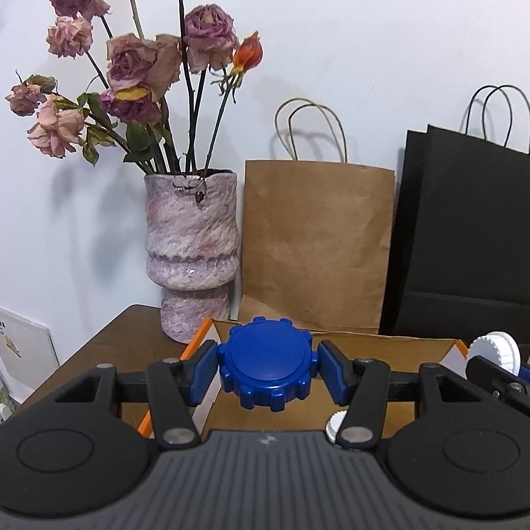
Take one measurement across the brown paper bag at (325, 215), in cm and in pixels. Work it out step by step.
Real span: about 20.5 cm
Edge pixels: (243, 207), (391, 222)
Apparent span = sqrt((391 - 243)^2 + (222 - 207)^2) = 149 px
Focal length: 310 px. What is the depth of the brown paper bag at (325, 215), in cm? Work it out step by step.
Depth = focal length * real span / apparent span = 310 * 20.5 / 149 = 42.7 cm
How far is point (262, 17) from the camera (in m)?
0.348
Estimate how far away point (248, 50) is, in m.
0.188
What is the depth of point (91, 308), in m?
0.597
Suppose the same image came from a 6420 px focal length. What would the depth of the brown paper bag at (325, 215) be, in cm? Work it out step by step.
Depth = focal length * real span / apparent span = 6420 * 20.5 / 149 = 883.3 cm
